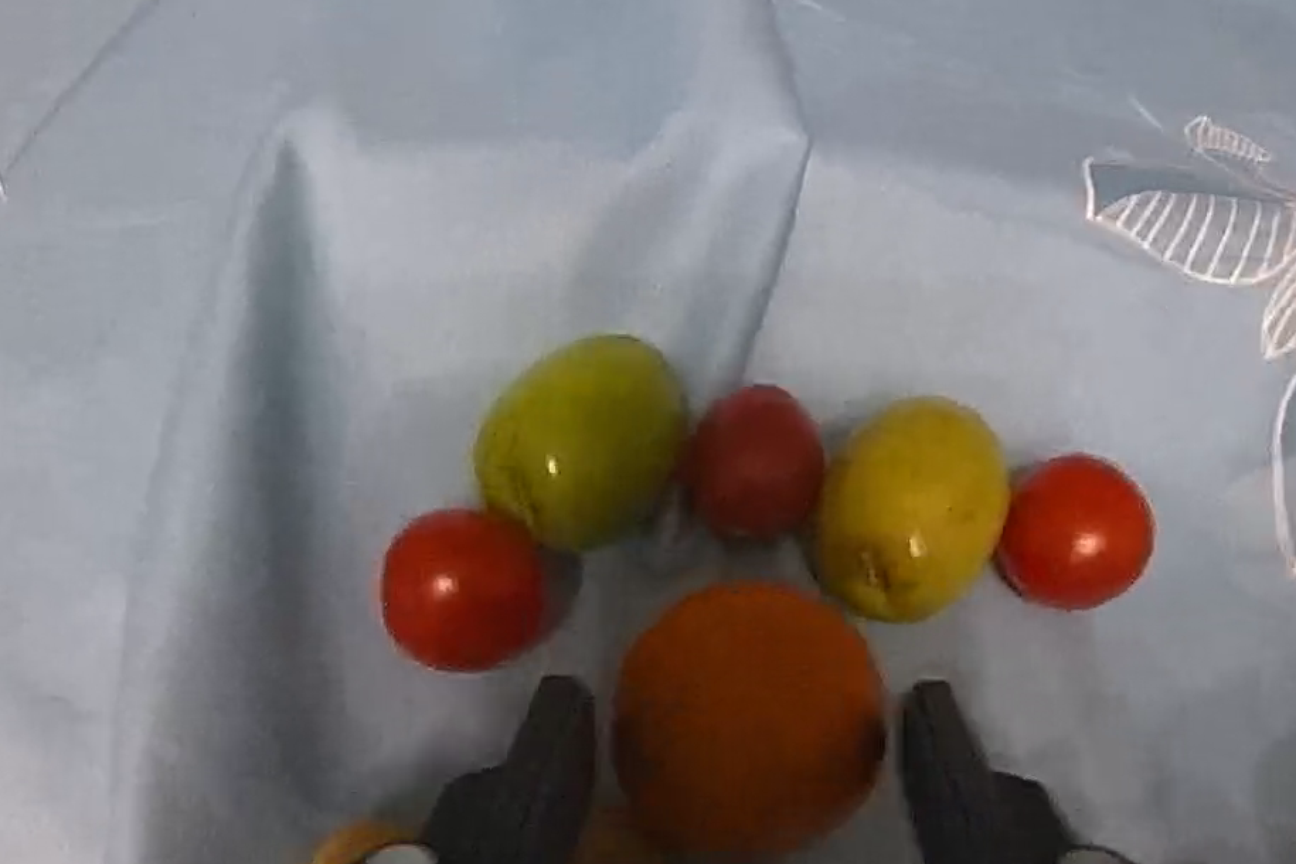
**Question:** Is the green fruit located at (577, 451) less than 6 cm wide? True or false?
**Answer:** True.

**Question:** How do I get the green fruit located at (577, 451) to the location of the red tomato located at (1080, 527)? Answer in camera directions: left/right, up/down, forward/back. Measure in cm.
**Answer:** 8.9 to the right, 1.3 down, 1.8 forward

